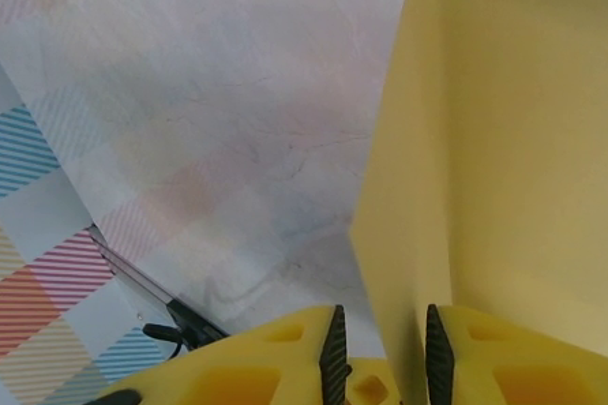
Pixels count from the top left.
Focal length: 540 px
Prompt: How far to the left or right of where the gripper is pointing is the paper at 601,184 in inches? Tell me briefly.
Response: Approximately 2.1 in right.

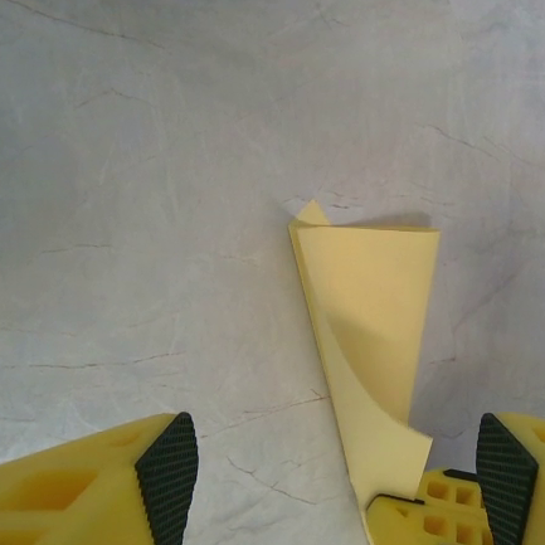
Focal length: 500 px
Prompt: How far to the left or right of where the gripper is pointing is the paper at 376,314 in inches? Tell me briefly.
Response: Approximately 0.7 in right.

